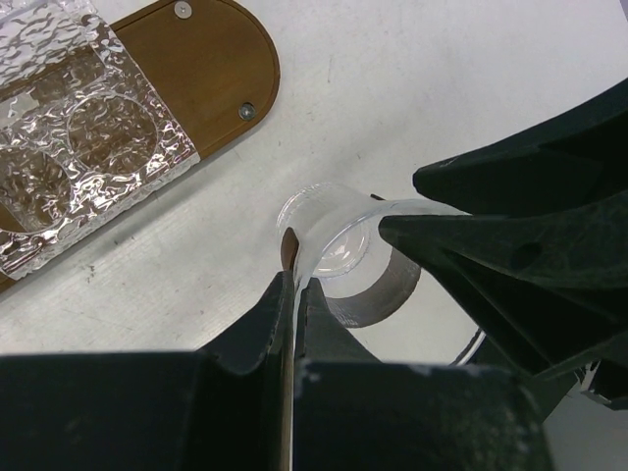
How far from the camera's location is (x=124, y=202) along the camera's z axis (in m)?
0.184

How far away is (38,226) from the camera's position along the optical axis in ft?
0.550

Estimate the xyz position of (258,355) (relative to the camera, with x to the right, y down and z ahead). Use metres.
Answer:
(-0.010, 0.022, 0.075)

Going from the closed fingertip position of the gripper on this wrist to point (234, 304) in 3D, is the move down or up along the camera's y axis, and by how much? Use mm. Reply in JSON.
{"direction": "down", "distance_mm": 34}

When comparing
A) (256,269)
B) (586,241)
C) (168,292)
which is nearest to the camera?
(586,241)

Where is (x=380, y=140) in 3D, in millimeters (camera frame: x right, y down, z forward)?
(61, -89, 345)

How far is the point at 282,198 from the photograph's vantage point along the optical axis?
0.315m

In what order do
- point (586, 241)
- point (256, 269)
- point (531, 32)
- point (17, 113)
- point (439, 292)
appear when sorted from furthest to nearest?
1. point (531, 32)
2. point (439, 292)
3. point (256, 269)
4. point (17, 113)
5. point (586, 241)

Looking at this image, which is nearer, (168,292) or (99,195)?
(99,195)

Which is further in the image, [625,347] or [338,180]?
[338,180]

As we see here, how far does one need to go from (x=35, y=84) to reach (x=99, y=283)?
14.6 centimetres

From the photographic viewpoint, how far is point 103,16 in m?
0.264

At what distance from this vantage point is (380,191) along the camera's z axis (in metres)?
0.346

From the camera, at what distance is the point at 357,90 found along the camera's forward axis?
0.336m

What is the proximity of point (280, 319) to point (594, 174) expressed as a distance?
0.098 m

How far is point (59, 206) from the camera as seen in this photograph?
0.559 ft

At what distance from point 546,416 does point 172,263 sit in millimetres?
433

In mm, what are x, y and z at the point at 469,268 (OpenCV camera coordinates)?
(55, 10, 133)

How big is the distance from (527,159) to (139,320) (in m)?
0.264

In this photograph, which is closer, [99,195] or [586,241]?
[586,241]

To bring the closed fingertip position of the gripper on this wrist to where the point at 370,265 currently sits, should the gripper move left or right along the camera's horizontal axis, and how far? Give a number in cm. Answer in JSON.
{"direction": "right", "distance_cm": 3.5}

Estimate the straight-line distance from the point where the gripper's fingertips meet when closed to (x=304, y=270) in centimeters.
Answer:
0.7

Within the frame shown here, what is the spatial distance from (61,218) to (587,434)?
0.571 m

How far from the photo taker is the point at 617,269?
0.066 metres

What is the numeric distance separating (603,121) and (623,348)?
5.7 cm

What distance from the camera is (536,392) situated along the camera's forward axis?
42.3cm

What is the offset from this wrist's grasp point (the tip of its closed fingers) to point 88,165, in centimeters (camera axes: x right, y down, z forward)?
(-9.6, -5.1, 2.4)
